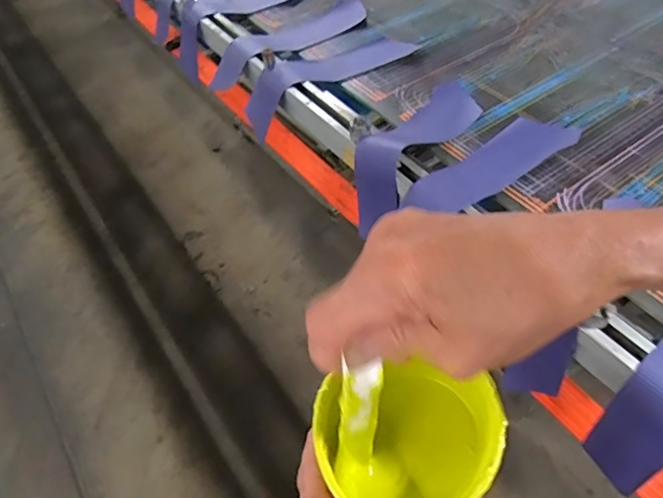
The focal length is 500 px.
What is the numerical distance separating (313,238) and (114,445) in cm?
75.8

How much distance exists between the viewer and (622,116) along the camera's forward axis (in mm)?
883

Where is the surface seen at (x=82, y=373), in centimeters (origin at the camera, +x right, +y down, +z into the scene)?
(-65.6, 32.8, 131.9)

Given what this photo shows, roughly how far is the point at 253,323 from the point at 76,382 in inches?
18.86

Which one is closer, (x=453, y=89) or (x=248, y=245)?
(x=453, y=89)

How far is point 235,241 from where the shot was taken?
1.624m

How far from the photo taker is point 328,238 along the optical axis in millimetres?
1503

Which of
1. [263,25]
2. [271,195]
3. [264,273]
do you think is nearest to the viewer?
[263,25]

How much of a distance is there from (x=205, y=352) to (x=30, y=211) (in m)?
0.851

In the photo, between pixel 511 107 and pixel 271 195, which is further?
pixel 271 195

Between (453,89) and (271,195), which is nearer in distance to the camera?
(453,89)

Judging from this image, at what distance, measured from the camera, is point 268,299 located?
4.927 feet

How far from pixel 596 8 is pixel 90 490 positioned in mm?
1587

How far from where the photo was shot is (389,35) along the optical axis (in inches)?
42.45

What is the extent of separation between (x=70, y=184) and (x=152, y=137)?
1.072 feet

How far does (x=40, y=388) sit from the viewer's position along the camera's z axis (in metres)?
1.293

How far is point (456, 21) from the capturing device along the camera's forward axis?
1.095 m

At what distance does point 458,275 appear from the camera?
19.1 cm

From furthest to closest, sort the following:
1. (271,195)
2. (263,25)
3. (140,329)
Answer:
(271,195) → (140,329) → (263,25)

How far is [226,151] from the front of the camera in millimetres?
1835

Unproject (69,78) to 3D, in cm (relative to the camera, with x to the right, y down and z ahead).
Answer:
(-109.0, -70.8, 208.3)

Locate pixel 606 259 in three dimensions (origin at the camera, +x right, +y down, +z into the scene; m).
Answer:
(0.105, 0.004, 0.191)

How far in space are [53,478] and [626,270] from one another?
132.9 cm
